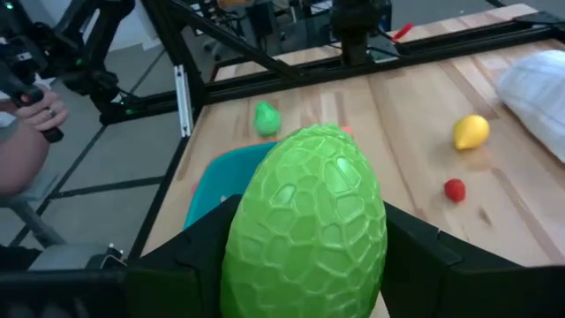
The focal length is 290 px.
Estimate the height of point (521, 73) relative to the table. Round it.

about 6 cm

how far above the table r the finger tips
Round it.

about 24 cm

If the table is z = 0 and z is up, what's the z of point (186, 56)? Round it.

about 12 cm

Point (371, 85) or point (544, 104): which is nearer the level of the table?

point (371, 85)

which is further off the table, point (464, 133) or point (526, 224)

point (464, 133)

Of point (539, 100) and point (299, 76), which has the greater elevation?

point (539, 100)

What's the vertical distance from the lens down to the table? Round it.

about 32 cm

